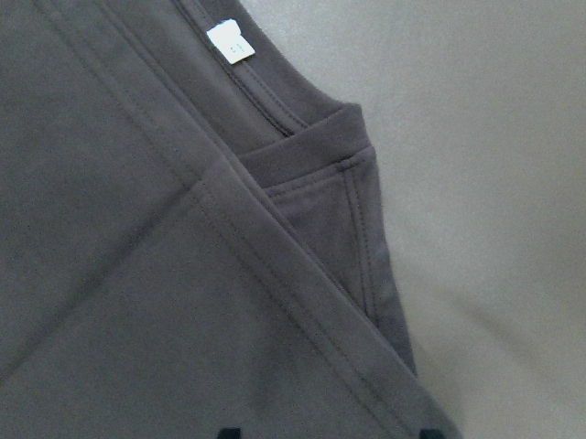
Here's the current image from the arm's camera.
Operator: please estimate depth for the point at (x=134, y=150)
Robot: about 7.0 in
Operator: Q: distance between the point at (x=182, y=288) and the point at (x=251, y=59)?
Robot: about 3.9 in
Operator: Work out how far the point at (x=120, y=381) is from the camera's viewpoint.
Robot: about 6.6 in
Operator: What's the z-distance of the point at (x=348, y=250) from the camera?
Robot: about 6.6 in
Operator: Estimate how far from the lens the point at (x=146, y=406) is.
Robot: about 6.5 in
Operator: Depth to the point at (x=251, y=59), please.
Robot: about 7.0 in
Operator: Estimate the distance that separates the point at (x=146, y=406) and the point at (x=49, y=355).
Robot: about 1.8 in
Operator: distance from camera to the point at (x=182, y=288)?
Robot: about 6.7 in
